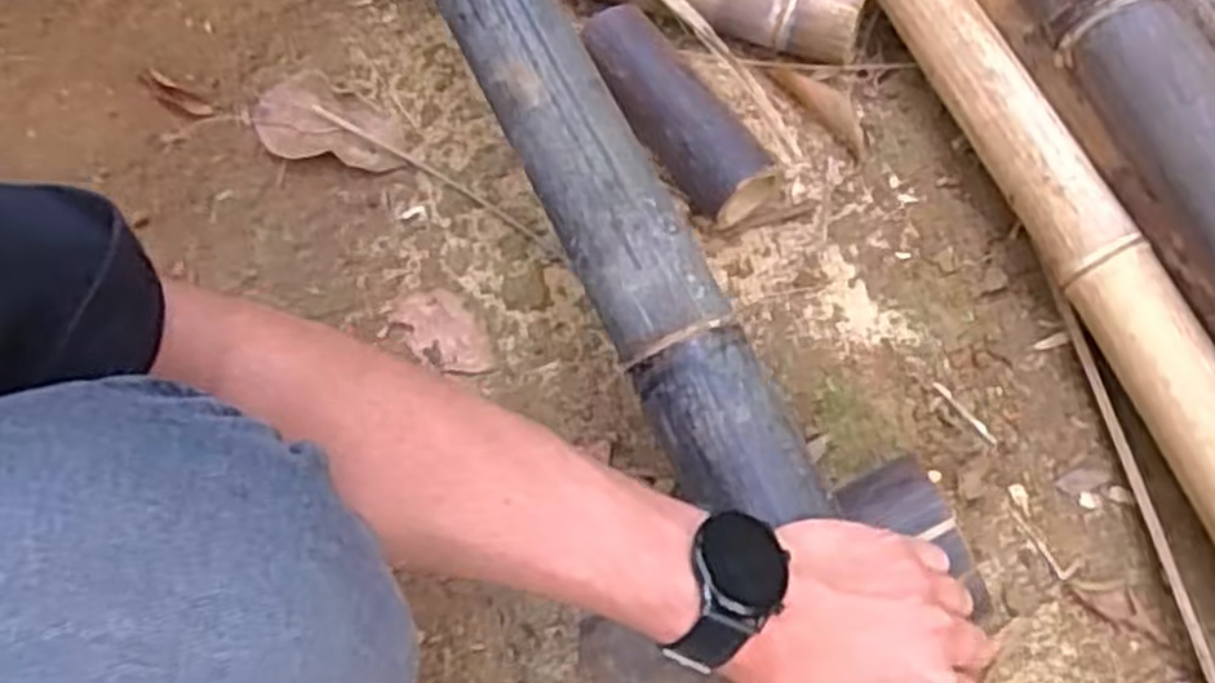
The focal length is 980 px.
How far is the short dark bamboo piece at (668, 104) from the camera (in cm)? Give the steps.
Edges: (604, 9), (754, 215)
Actual size ≈ 19.0 cm
Apparent size = sqrt((754 - 604)^2 + (215 - 9)^2) = 255 px
Depth = focal length * actual size / apparent size = 980 * 19.0 / 255 = 73.0 cm
